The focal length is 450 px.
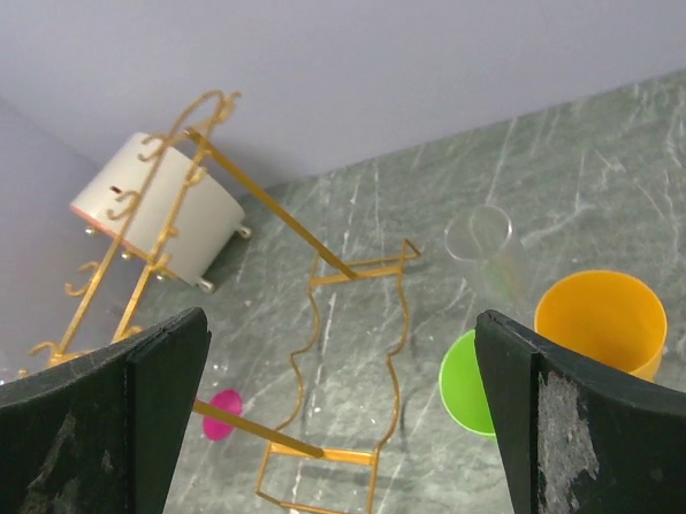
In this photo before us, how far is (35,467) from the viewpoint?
7.2 centimetres

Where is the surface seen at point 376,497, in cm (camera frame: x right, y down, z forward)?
(3.7, 26.3, 48.9)

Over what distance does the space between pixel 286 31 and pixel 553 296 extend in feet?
1.693

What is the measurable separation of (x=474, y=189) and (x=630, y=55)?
259 mm

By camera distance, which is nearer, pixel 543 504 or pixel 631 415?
pixel 631 415

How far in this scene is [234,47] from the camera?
67.2cm

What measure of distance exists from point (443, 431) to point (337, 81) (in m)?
0.518

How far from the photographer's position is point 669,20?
1.735 feet

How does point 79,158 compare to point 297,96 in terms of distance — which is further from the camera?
point 79,158

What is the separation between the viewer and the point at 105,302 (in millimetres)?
939

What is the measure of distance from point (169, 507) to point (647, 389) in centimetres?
71.1

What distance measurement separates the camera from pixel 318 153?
0.834 metres

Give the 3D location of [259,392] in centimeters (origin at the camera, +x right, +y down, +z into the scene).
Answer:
(-12.1, 19.8, 66.0)

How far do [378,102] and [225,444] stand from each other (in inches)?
22.09

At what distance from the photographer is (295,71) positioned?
693 mm

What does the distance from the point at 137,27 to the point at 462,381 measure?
66.4 centimetres

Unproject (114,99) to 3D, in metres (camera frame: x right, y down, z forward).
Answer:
(-0.398, -0.275, 0.800)

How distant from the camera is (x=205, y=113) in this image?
0.796 metres

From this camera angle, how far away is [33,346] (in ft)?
2.688

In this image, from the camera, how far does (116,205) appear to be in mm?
704

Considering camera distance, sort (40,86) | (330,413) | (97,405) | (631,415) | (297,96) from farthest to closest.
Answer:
(40,86) → (297,96) → (330,413) → (97,405) → (631,415)

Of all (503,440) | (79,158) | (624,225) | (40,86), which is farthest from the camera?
(79,158)

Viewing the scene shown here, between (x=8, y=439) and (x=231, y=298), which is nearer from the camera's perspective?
(x=8, y=439)
